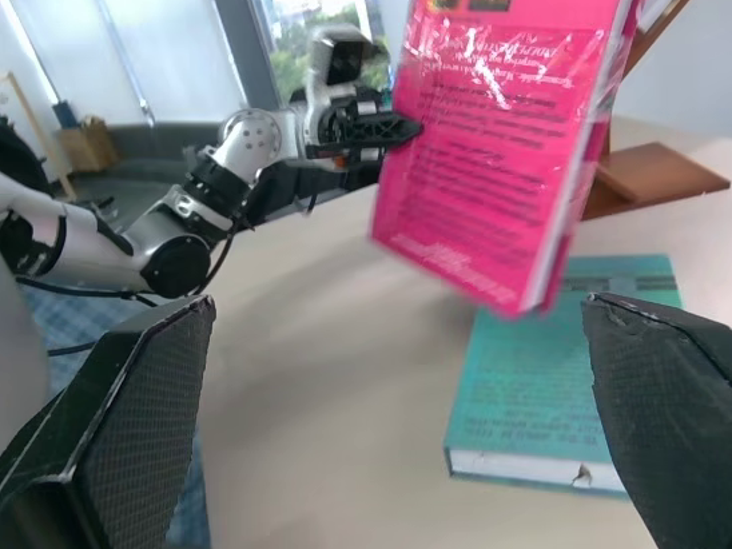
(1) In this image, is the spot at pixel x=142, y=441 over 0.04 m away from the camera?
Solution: Yes
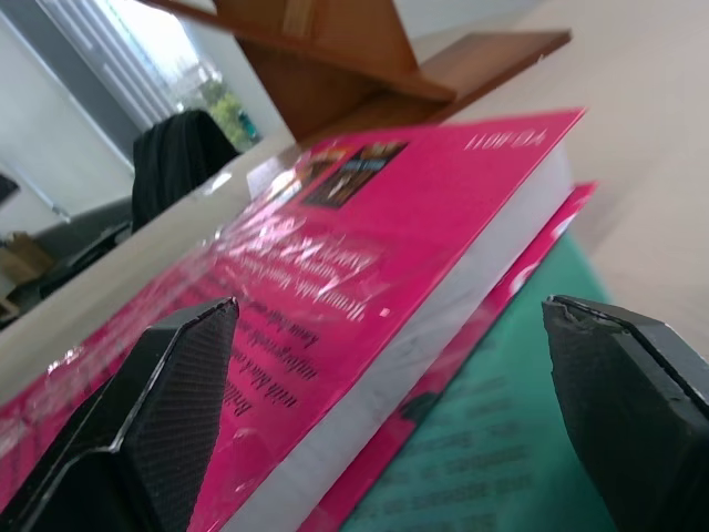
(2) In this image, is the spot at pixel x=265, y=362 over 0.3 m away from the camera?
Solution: No
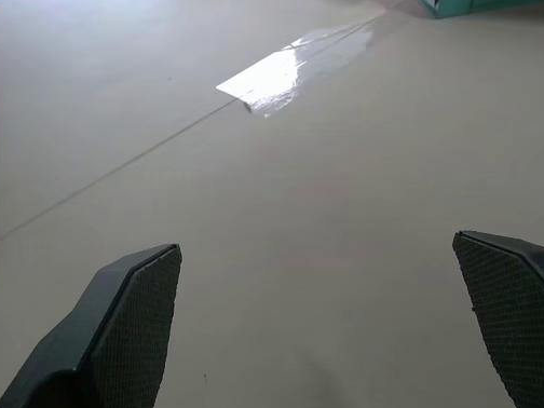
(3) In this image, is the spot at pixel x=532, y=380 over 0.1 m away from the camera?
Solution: No
